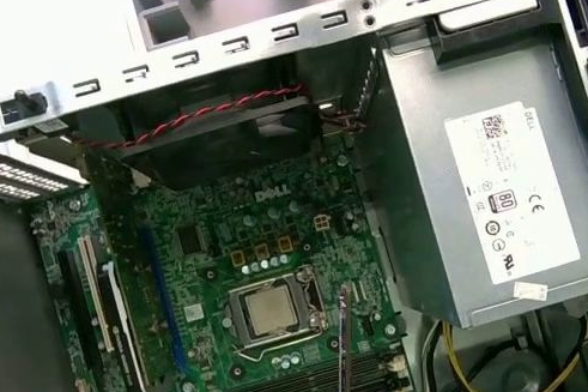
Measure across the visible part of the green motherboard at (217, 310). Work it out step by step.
Actual size ≈ 24.2 cm
Endpoints: (65, 345), (382, 273)
Apparent size = √((382 − 65)² + (345 − 273)²) = 325 px
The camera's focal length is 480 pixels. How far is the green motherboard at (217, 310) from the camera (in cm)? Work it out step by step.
Distance from the camera = focal length × actual size ÷ apparent size = 480 × 24.2 ÷ 325 = 35.7 cm
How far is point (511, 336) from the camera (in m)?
0.367
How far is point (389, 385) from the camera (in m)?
0.341
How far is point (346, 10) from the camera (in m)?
0.205
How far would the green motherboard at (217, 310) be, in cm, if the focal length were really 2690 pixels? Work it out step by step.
Distance from the camera = focal length × actual size ÷ apparent size = 2690 × 24.2 ÷ 325 = 200.3 cm
